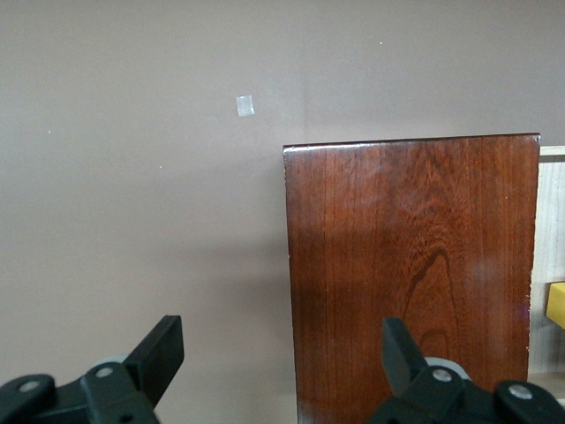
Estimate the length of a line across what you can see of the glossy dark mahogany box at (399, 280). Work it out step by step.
Actual size: about 25.3 cm
Edge pixels: (290, 286), (530, 274)
Size in the image = sqrt((530 - 290)^2 + (286 - 274)^2) = 240 px
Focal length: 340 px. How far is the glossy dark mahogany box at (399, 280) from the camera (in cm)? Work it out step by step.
Depth = focal length * actual size / size in the image = 340 * 25.3 / 240 = 35.8 cm
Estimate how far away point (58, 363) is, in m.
0.595
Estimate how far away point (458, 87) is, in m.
0.531
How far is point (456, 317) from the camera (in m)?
0.364
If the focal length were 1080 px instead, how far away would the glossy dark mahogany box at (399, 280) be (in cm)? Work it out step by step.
Depth = focal length * actual size / size in the image = 1080 * 25.3 / 240 = 113.8 cm
